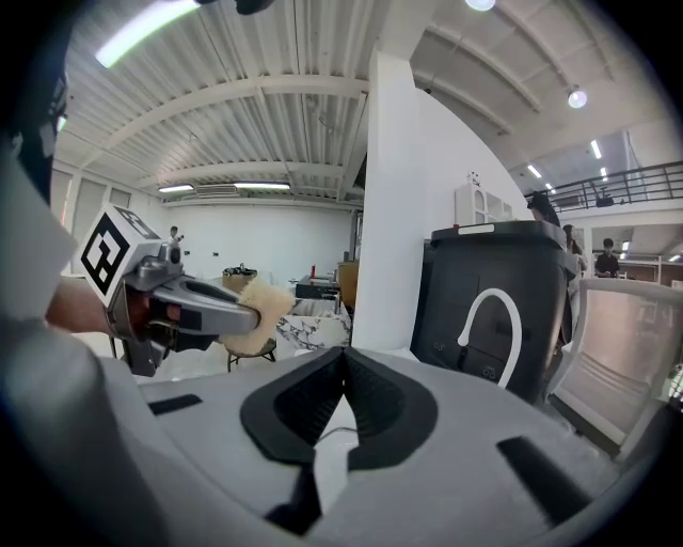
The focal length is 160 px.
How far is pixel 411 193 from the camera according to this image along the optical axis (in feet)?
2.138

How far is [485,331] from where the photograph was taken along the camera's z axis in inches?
16.45

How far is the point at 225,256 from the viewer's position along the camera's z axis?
3893 mm

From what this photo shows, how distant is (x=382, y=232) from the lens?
0.644 meters

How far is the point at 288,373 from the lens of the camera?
0.064 m

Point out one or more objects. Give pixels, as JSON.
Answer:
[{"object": "strip light", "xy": [149, 30]}]

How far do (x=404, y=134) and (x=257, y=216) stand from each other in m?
4.391

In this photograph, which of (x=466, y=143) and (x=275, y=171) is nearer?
(x=466, y=143)

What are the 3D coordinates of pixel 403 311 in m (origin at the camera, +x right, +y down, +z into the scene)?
(0.258, 0.201, 0.672)

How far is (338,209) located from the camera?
4.263m

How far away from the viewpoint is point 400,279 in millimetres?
664

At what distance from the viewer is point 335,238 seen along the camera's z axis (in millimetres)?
4309

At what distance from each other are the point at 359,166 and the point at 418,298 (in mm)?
2427

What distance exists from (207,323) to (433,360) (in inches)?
31.10

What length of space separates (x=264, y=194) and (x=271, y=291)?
477.4 cm

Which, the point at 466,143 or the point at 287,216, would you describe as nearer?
the point at 466,143

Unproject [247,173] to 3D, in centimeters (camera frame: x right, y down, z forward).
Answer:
(-207.9, -194.5, 278.0)

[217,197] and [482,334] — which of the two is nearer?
[482,334]
